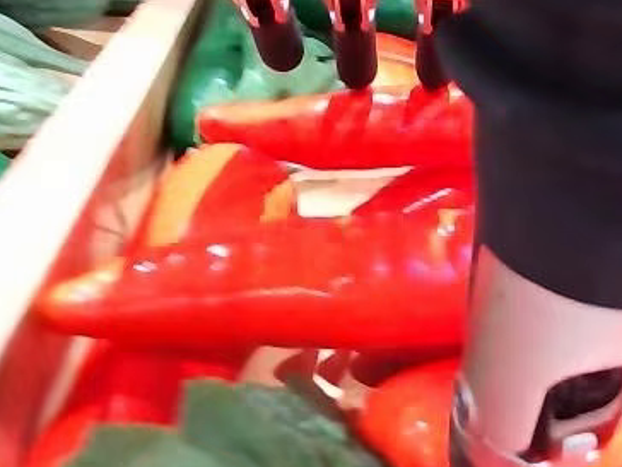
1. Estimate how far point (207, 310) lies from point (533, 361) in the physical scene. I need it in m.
That's roughly 0.059 m.
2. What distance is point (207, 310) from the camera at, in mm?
Depth: 101 mm.
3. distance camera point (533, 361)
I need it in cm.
It's about 6.8 cm away.
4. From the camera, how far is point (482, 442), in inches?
Maybe 3.0 in.
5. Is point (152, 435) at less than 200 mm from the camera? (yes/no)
Yes.
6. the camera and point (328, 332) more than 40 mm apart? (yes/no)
Yes.
